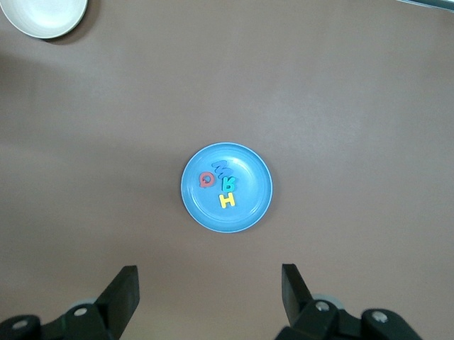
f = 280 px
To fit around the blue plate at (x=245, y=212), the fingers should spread 7.9 inches.
